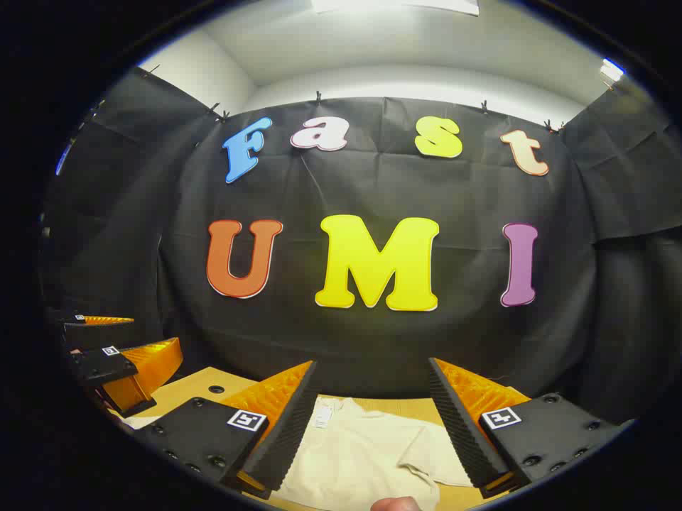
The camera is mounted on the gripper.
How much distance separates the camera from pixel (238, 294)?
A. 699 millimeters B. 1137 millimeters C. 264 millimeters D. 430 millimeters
A.

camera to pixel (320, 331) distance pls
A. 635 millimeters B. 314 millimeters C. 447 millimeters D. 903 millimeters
A.

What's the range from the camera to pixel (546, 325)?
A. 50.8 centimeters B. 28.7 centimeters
A.

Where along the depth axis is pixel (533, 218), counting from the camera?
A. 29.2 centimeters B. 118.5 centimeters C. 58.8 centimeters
C.

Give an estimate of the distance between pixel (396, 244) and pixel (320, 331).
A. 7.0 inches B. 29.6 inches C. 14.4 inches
C.

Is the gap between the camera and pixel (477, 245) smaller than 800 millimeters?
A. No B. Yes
B.

